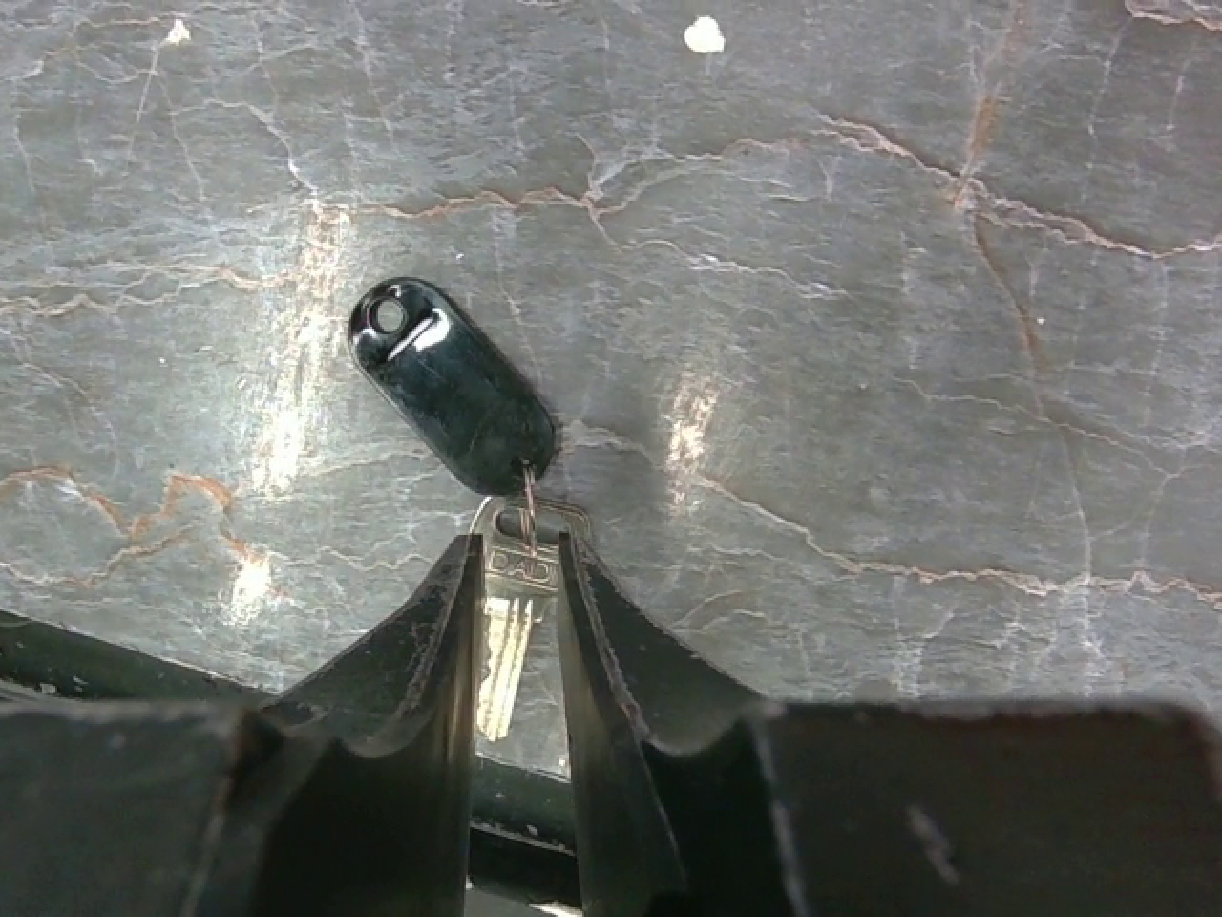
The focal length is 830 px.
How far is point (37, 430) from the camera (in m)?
0.17
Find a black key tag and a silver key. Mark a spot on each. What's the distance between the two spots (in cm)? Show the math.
Black key tag: pixel (436, 367), depth: about 15.7 cm
Silver key: pixel (520, 572), depth: about 16.9 cm
Difference across the image: about 4.4 cm
Depth difference = 16.9 - 15.7 = 1.2 cm
Distance = sqrt(difference across the image^2 + depth difference^2) = sqrt(4.4^2 + 1.2^2) = 4.6 cm
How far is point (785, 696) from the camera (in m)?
0.17
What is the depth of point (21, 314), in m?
0.17
